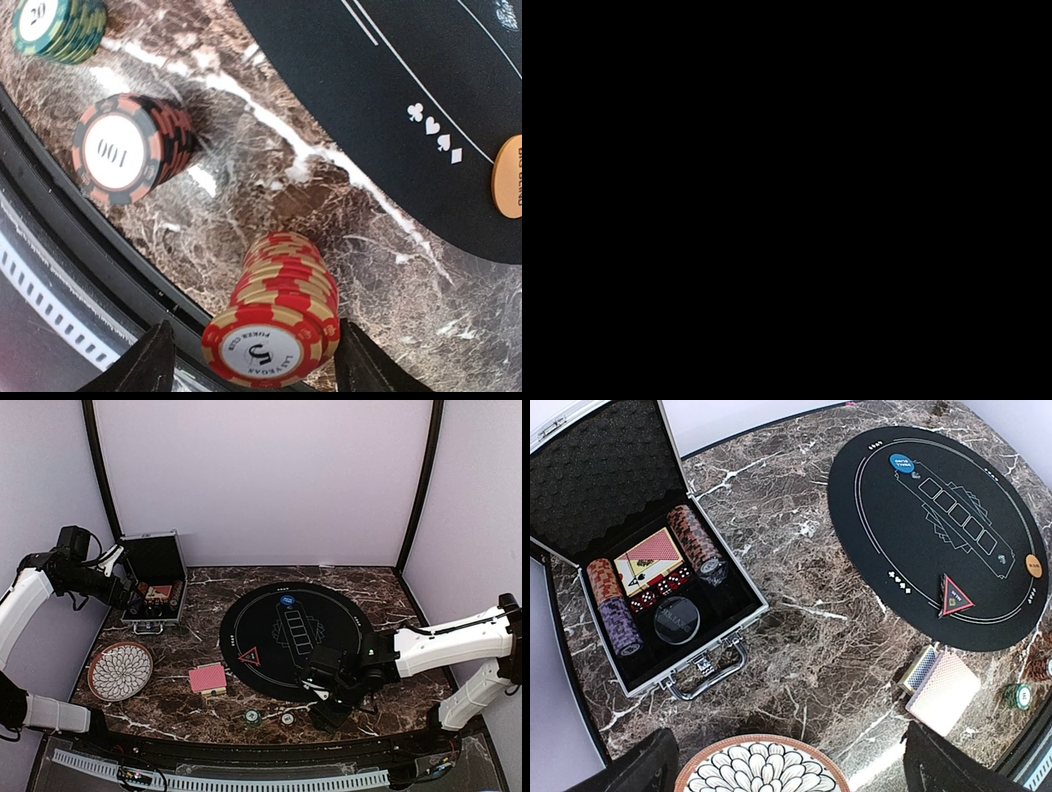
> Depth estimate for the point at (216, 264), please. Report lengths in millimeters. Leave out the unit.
141
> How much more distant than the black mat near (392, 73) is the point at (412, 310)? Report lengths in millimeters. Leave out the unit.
34
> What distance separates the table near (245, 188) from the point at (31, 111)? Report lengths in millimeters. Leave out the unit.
138
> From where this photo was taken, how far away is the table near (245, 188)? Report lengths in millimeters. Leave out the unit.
129
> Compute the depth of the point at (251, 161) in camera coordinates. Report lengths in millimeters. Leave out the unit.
125
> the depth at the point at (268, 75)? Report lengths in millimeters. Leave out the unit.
114
